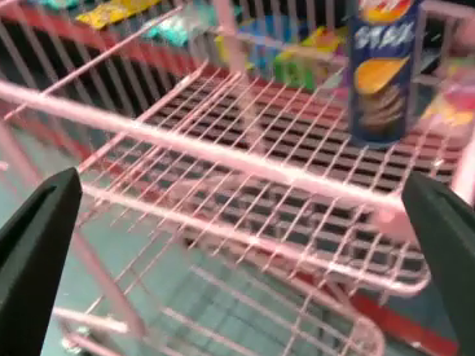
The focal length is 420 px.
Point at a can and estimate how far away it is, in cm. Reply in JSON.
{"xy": [383, 53], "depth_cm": 38.8}
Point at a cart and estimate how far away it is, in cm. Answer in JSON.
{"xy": [227, 158], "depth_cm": 28.1}
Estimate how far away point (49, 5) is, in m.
1.070
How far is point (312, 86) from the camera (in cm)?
72.2
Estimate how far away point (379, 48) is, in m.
0.386
